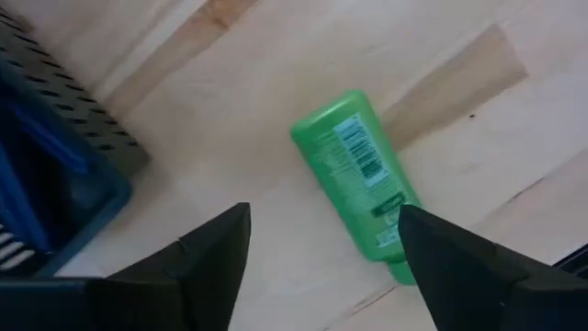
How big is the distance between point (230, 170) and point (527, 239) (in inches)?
6.56

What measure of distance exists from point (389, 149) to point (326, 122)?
0.030m

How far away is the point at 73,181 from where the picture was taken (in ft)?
0.475

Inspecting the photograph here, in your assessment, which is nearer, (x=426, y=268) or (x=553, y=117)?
(x=426, y=268)

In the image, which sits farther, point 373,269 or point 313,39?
point 373,269

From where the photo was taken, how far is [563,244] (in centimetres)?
16.4

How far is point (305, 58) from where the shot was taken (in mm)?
140

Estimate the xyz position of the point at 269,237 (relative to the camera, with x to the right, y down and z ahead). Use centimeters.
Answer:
(-1.4, 3.8, 16.1)

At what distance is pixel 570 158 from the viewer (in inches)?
5.98

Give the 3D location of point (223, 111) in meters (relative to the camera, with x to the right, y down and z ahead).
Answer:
(-0.035, -0.028, 0.145)

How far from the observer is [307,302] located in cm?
17.1

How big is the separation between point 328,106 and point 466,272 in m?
0.080

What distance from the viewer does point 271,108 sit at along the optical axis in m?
0.145

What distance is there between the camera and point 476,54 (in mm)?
140

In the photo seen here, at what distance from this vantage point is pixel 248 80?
0.142 metres

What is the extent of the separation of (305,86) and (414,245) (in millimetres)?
88

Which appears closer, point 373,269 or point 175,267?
point 175,267
